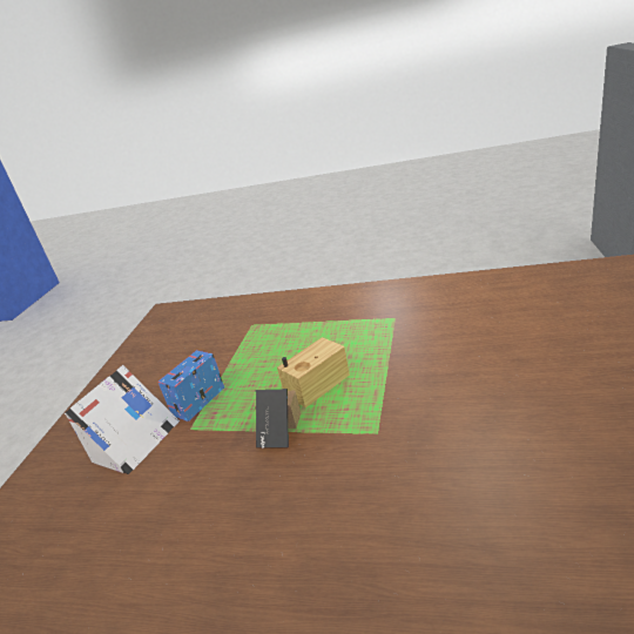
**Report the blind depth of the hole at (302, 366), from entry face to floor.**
10mm.

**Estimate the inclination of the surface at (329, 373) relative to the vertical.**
0°.

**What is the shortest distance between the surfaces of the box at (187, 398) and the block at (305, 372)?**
150mm.

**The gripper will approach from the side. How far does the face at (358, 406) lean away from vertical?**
90°.

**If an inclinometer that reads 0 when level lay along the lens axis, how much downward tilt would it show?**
29°.

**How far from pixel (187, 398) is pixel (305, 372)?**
251mm.

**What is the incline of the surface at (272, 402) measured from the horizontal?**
50°.

